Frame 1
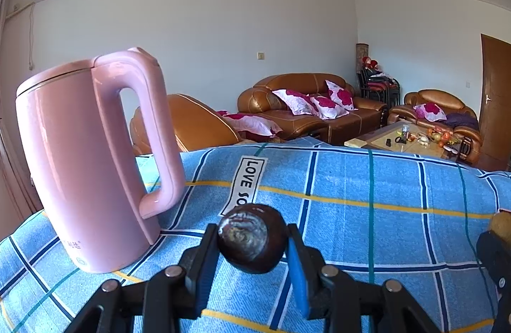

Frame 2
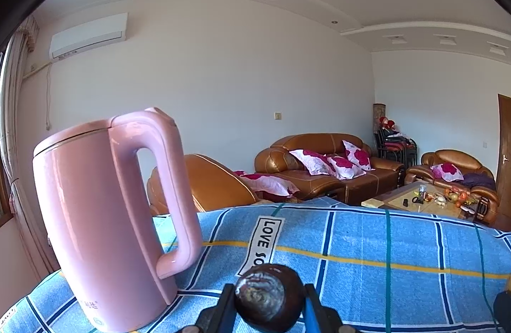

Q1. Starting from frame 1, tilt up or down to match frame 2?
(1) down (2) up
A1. (2) up

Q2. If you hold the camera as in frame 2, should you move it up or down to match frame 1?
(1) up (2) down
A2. (2) down

